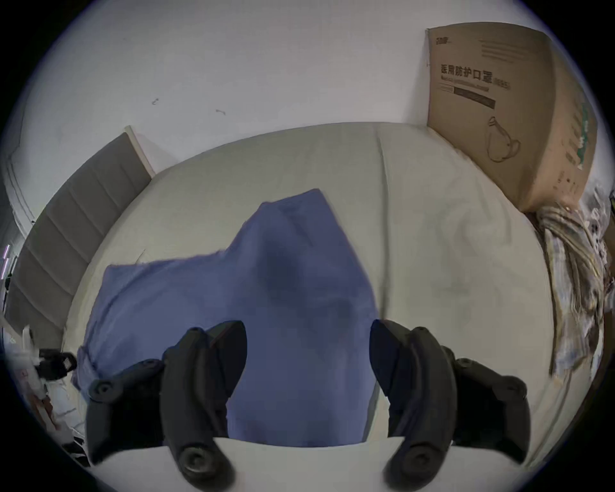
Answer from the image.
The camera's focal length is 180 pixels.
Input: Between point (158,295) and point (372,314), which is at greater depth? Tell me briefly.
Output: Depth comparison of point (158,295) and point (372,314): the farther is point (158,295).
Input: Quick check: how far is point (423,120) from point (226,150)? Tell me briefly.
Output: The distance of point (423,120) from point (226,150) is about 88.7 cm.
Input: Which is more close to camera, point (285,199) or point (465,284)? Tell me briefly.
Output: Between point (285,199) and point (465,284), the lens is nearest to point (465,284).
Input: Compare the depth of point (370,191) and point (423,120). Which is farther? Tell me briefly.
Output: From the camera's viewpoint, the farther of point (370,191) and point (423,120) is point (423,120).
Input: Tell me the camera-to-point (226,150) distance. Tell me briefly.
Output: The camera is separated from point (226,150) by 64.2 cm.
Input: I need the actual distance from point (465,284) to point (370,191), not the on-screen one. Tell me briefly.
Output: Point (370,191) lies at a distance from point (465,284) of about 21.9 cm.
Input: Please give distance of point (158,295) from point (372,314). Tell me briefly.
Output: The Euclidean distance from point (158,295) to point (372,314) measures 32.2 cm.
